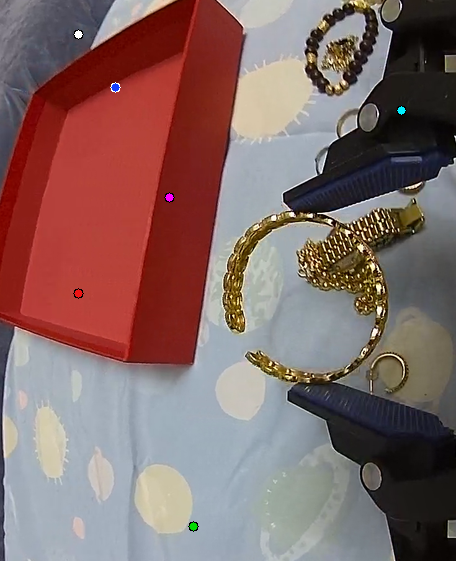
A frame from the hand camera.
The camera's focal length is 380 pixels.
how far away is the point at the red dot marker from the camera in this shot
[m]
0.291 m
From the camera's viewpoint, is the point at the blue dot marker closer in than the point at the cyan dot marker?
nope
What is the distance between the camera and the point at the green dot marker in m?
0.186 m
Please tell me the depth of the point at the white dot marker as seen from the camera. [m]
0.757 m
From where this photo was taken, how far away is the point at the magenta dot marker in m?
0.190 m
